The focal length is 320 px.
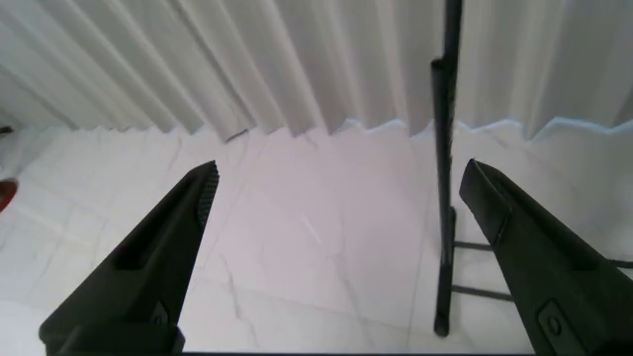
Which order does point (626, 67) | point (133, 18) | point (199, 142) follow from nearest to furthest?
1. point (626, 67)
2. point (133, 18)
3. point (199, 142)

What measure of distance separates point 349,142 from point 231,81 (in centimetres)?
56.0

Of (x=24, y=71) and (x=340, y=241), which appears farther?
(x=24, y=71)

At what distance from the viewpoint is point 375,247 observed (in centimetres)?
107.3

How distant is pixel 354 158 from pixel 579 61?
772mm

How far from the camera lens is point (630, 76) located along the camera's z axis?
0.92m

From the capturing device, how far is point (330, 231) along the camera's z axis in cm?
115.7

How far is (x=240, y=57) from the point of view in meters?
1.24

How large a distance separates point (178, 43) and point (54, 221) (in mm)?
1200

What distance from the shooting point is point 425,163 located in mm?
1216

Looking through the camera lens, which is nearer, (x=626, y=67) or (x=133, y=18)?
(x=626, y=67)

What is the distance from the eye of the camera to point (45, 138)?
2.22 m

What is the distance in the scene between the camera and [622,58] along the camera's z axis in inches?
35.07

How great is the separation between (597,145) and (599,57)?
0.30 metres

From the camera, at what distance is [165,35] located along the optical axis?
1236 mm

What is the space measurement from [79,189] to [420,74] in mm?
1852

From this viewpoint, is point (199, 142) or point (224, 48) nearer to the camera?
point (224, 48)

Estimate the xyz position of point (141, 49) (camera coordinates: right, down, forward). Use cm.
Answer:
(-75.7, -57.1, 139.2)

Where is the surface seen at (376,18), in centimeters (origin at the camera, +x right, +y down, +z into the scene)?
(19.8, -51.8, 102.0)

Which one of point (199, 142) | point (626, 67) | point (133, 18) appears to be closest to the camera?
point (626, 67)

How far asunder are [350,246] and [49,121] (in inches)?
90.28

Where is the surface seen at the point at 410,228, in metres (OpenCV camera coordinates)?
(0.324, 0.165, 1.078)

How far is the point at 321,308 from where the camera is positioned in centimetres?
100.6
